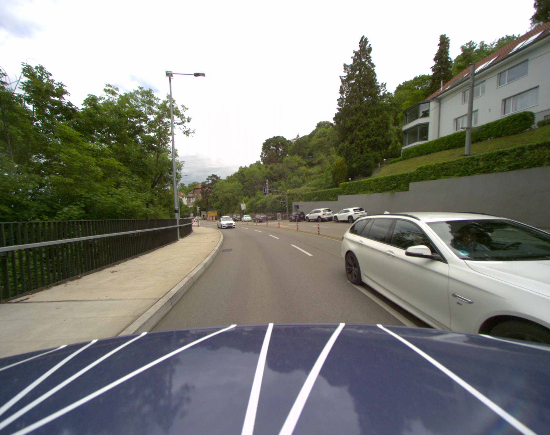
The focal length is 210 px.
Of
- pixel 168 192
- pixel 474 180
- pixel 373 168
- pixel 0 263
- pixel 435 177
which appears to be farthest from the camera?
pixel 168 192

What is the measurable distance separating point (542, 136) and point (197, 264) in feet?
80.8

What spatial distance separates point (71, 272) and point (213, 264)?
3.67m

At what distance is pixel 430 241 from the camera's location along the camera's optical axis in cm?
439

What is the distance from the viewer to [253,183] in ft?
254

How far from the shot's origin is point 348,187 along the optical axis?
2674 cm

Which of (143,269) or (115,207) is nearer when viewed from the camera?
(143,269)

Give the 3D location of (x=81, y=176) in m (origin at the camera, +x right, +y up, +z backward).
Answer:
(-7.43, 1.59, -7.98)

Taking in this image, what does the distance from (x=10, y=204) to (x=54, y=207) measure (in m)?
1.21

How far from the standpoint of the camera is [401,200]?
1882 centimetres

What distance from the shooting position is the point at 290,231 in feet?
61.0

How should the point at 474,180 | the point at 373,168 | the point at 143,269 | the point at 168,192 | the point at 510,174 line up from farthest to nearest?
the point at 168,192, the point at 373,168, the point at 474,180, the point at 510,174, the point at 143,269

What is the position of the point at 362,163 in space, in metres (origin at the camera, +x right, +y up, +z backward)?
(13.36, 8.25, -32.55)

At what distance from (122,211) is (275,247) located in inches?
262

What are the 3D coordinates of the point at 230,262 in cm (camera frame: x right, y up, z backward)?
(-167, -165, -775)

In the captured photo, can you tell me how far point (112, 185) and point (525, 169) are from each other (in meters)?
21.7

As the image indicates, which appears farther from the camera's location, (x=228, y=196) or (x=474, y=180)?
(x=228, y=196)

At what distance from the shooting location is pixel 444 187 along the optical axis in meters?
15.1

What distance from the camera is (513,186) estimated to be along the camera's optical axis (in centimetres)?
1134

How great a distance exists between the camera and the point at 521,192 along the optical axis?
1098cm

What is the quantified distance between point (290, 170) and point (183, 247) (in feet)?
168

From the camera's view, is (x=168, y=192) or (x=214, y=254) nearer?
(x=214, y=254)

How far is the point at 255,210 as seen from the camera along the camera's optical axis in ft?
168
